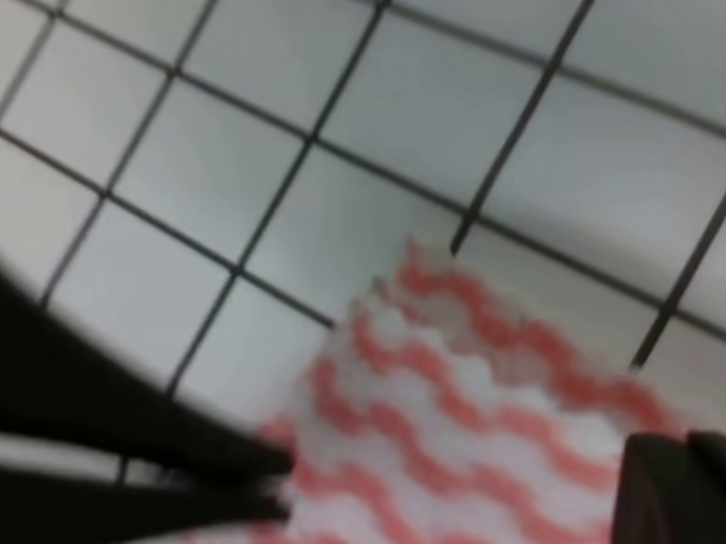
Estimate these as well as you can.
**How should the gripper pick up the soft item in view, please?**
Pinch a raised fold or edge of the fabric gently and lift it slowly so that it doesn't slip.

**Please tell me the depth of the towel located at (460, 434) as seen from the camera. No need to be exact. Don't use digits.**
Eighteen centimetres.

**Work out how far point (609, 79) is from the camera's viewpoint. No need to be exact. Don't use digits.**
Twenty centimetres.

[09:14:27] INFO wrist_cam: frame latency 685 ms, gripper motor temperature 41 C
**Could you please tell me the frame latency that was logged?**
685 ms

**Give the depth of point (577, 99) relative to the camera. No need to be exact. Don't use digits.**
Twenty centimetres.

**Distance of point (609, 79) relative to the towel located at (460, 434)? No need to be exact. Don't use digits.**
Nine centimetres.

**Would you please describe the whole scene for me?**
A red and white cloth with a wavy striped pattern lies on a pale surface marked with a grid of dark lines. Dark gripper fingers reach in from the left and the lower right corner. The image is somewhat blurry.

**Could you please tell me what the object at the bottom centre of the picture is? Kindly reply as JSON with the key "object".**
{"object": "cloth"}

